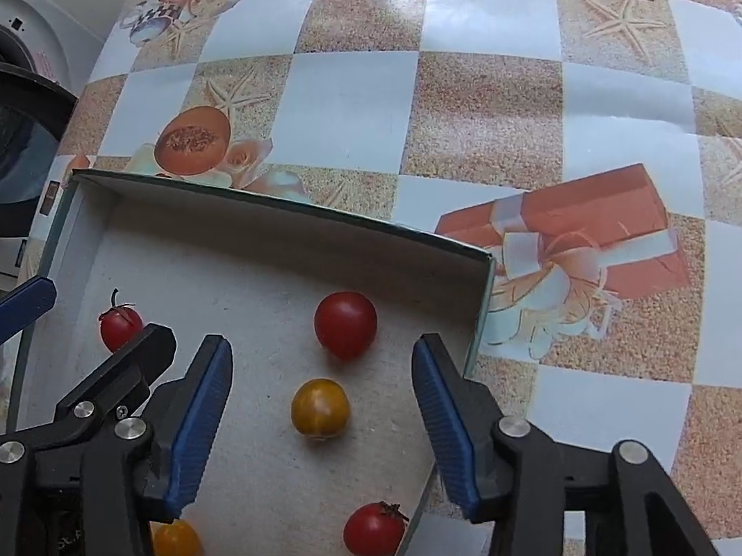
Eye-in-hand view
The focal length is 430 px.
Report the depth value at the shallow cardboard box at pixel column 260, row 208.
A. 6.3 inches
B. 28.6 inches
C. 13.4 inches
A
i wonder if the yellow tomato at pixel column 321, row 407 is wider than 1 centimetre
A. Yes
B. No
A
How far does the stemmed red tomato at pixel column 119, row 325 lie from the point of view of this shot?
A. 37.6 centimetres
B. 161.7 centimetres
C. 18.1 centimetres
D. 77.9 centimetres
C
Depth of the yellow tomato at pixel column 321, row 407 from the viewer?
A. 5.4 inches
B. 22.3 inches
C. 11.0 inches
A
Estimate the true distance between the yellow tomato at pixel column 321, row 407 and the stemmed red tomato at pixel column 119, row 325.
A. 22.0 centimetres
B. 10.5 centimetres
B
